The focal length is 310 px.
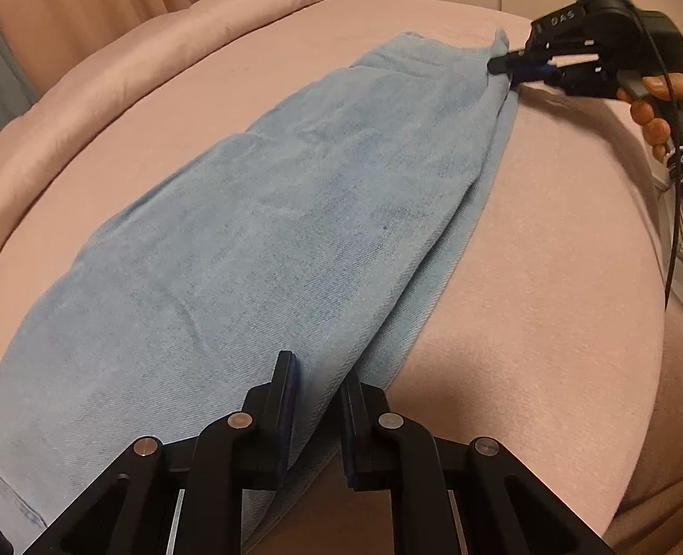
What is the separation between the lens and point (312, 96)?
0.229 m

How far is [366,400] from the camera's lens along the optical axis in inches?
3.43

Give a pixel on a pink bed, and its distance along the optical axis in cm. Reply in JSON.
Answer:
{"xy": [552, 247], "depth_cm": 13.9}

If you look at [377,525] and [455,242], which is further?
[455,242]

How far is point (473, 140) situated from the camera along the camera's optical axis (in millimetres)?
180

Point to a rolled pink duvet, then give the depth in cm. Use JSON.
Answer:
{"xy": [93, 84], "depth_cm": 31.5}

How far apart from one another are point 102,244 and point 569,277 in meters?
0.281

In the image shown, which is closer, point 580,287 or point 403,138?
point 580,287

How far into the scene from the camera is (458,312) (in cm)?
13.4

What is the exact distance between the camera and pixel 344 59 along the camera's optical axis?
0.900 feet

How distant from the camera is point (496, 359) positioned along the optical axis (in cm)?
12.1

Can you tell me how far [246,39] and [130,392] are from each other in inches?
21.64

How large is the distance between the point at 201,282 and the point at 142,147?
236mm

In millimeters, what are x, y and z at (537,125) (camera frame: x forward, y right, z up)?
(198, 160, 122)

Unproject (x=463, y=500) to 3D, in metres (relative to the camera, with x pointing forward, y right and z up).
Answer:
(0.059, 0.031, -0.054)

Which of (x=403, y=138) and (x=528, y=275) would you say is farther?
(x=403, y=138)

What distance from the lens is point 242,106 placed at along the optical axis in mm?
257

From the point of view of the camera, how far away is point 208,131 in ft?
0.810

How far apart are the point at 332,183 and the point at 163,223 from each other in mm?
105
